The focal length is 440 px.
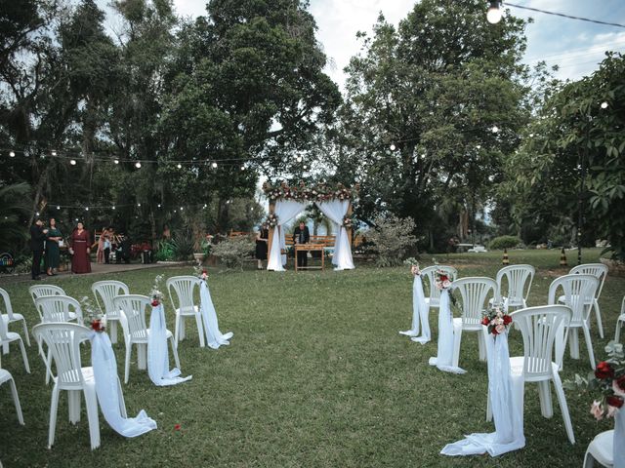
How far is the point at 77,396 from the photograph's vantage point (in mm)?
3777

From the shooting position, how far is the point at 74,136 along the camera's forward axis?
20219mm

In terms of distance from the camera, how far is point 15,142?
60.2ft

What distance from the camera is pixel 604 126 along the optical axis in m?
8.59

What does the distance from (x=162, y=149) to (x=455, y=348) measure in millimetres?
17995

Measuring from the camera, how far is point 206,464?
122 inches

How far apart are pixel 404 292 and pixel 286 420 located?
669cm

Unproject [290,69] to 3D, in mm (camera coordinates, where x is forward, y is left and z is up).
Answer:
(18438, 925, 6925)

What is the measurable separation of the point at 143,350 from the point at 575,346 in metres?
5.02

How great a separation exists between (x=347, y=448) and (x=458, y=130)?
15.0 m

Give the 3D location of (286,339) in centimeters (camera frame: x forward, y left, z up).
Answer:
(620, 37, -150)

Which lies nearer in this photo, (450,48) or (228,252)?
(228,252)

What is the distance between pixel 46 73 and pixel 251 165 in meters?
9.26

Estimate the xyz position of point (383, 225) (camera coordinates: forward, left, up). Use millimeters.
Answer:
(15461, -2499, 293)

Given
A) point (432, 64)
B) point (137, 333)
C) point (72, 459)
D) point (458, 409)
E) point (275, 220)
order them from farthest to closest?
1. point (432, 64)
2. point (275, 220)
3. point (137, 333)
4. point (458, 409)
5. point (72, 459)

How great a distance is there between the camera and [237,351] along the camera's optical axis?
19.0 ft

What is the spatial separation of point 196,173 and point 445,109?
1030 cm

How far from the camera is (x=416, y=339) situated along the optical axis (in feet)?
19.7

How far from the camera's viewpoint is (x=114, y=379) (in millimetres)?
3508

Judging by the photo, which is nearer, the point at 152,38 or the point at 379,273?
the point at 379,273

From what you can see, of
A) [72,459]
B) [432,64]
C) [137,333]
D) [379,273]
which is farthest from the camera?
[432,64]

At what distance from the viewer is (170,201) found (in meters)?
20.7

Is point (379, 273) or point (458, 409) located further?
point (379, 273)
